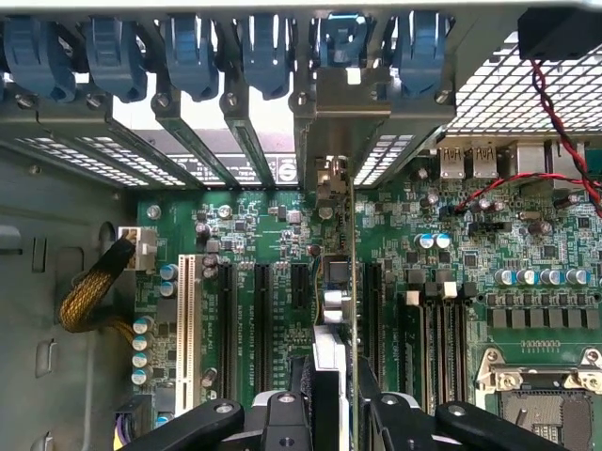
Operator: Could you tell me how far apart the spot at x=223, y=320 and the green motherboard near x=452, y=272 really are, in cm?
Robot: Roughly 13.4 cm
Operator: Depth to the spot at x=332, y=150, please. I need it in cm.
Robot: Roughly 14.0 cm
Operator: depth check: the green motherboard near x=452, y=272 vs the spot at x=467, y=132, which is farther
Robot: The green motherboard near x=452, y=272
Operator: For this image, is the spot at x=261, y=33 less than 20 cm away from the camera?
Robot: Yes
